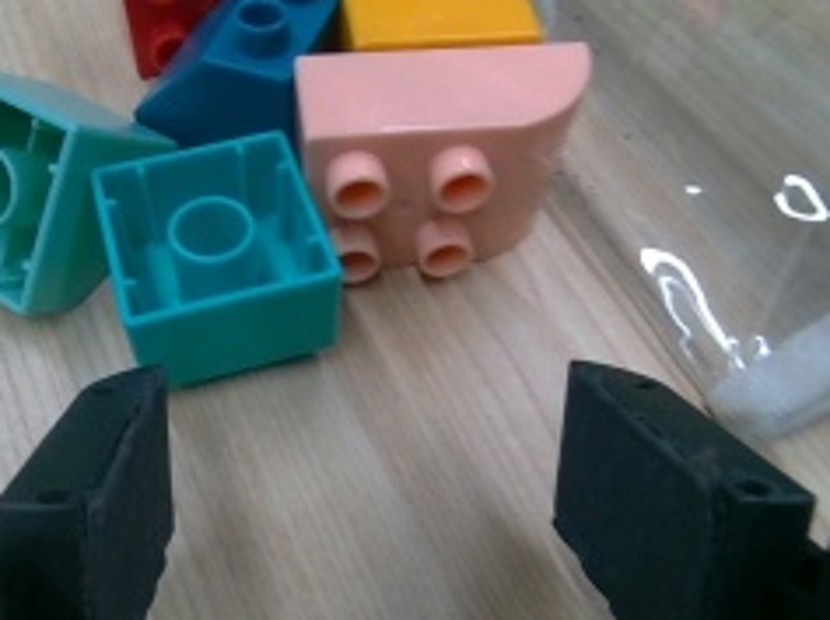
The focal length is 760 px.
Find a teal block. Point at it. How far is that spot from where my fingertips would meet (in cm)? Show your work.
Where the fingertips would meet: at (364, 423), depth ≈ 11.2 cm
Teal block: at (225, 267), depth ≈ 11.5 cm
Ahead = object depth − fingertip depth = 11.5 − 11.2 = 0.3 cm
Right of the fingertips ≈ -2.1 cm
Down from the fingertips ≈ -2.3 cm
Distance = √(ahead² + right² + down²) = √(0.3² + (-2.1)² + (-2.3)²) = 3.1 cm
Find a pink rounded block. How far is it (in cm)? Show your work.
Location: (436, 124)
Edges: (305, 170), (554, 158)
Apparent span = √((554 − 305)² + (170 − 158)²) = 249 px
Real span ≈ 4.0 cm
Depth = focal length × real span ÷ apparent span = 760 × 4.0 ÷ 249 = 12.2 cm
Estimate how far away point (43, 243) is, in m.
0.121
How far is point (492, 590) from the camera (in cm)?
11.0
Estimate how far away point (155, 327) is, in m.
0.111
